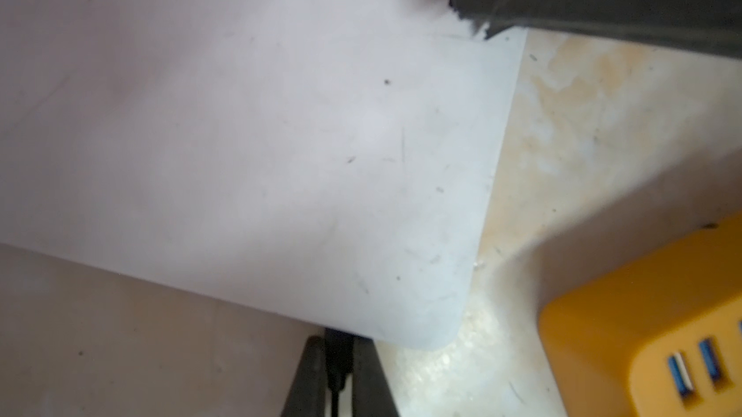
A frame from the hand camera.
Moving straight along its axis, the tool tip reaches the level of the silver laptop at (229, 127) after 1.9 cm.
Of the two candidates, the black charger plug at (338, 352) and the orange power strip at (651, 333), the one nearest the TCP is the black charger plug.
The in-plane displacement between the gripper axis and the silver laptop at (229, 127) amounts to 3.0 cm left and 6.3 cm up.
